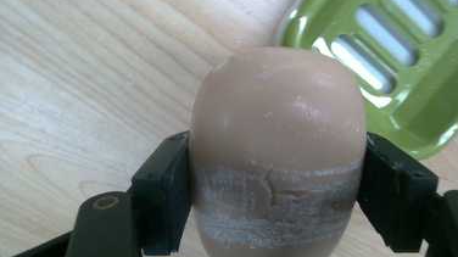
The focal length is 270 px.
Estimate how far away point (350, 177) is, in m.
0.078
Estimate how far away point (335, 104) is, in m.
0.071
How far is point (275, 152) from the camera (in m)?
0.070
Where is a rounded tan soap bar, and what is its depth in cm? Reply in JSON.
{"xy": [278, 126], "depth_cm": 6.9}
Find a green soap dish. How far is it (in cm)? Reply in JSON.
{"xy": [425, 46], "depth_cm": 13.4}
